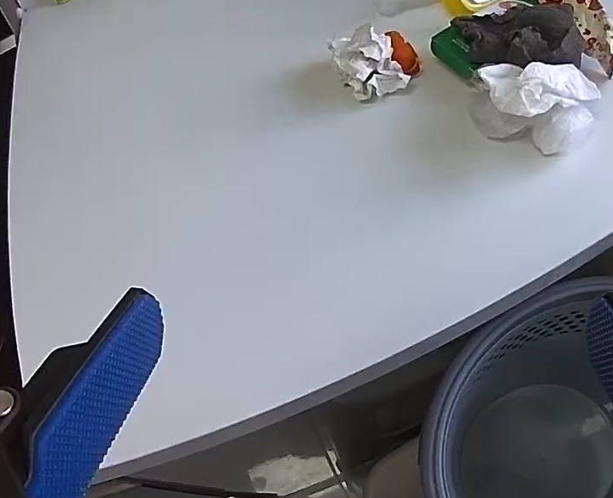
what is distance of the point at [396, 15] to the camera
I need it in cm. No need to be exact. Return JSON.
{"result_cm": 45}
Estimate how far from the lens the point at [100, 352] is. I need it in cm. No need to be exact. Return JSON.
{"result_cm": 9}
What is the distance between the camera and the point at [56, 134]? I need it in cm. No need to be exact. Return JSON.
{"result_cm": 45}
